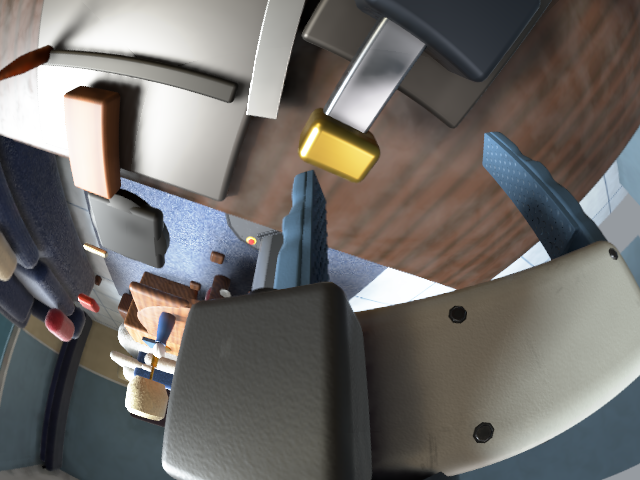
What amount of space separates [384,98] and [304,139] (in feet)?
0.20

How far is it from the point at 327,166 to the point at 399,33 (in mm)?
104

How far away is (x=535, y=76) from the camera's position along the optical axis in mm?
151

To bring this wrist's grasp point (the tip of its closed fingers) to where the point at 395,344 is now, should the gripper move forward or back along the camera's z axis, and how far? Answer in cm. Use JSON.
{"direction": "back", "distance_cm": 8.7}

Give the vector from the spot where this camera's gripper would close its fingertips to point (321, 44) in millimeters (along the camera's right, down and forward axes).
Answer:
(0, -116, 11)

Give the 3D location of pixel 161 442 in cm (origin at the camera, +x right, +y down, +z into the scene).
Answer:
(-269.3, 344.0, 255.5)

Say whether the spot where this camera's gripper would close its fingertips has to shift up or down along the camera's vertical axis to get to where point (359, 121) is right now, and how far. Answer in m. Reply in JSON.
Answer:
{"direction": "up", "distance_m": 0.052}

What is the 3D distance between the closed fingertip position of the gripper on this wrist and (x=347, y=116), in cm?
6.0

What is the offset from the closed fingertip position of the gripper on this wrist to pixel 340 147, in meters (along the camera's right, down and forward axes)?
(0.013, -0.030, 0.020)

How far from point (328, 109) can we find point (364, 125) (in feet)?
0.09

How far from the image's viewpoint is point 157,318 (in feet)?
4.01

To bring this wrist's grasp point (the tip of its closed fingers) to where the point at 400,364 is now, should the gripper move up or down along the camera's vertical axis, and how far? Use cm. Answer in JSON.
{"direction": "down", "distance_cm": 5.5}

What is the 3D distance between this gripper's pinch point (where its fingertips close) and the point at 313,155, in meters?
0.04

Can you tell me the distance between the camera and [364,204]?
29.5 centimetres

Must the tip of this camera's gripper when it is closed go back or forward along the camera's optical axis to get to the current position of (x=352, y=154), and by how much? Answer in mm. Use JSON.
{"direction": "forward", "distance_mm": 23}

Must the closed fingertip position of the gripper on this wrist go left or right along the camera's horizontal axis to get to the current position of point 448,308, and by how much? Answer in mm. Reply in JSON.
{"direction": "right", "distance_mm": 27}

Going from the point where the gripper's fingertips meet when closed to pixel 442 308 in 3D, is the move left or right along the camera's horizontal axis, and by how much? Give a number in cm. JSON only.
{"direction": "right", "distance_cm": 2.6}

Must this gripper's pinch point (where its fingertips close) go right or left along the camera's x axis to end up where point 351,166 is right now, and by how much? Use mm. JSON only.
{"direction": "right", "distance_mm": 21}

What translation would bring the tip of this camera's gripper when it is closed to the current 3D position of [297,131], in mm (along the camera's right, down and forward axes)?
(-23, -76, 93)

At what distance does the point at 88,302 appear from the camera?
0.19 meters
